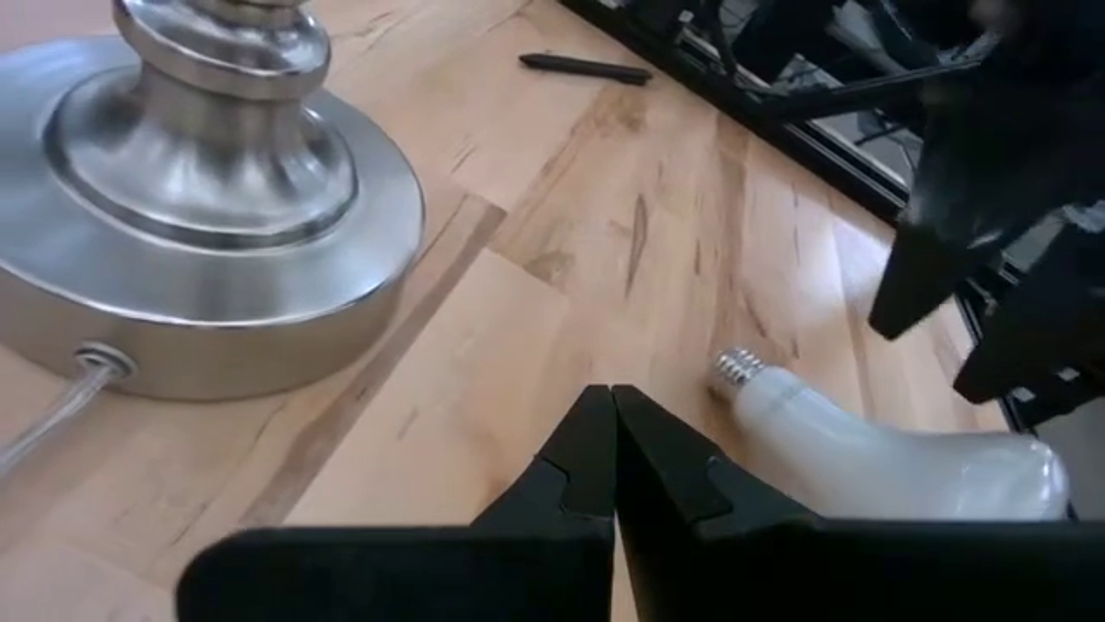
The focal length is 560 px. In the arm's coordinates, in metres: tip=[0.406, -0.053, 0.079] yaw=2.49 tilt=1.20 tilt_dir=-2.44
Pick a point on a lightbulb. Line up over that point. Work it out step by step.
Lightbulb: pixel (865, 458)
Where the gripper would land: (448, 571)
Offset right in the image ≈ 0.131 m
Offset up in the image ≈ 0.044 m
Image right, in the arm's axes = (cos(yaw), sin(yaw)) = (cos(2.49), sin(2.49)) = (-0.795, 0.606)
Image up, in the arm's axes = (-sin(yaw), cos(yaw)) = (-0.606, -0.795)
Move = offset right × image right + offset up × image up = 0.131 × (-0.795, 0.606) + 0.044 × (-0.606, -0.795) = (-0.131, 0.044) m
Goal = tip + move = (0.406, -0.053) + (-0.131, 0.044) = (0.275, -0.009) m
Length of the move = √((-0.131)² + 0.044²) = 0.138 m
Lined up already (within 0.02 m)? 0.138 ≥ 0.02, so no
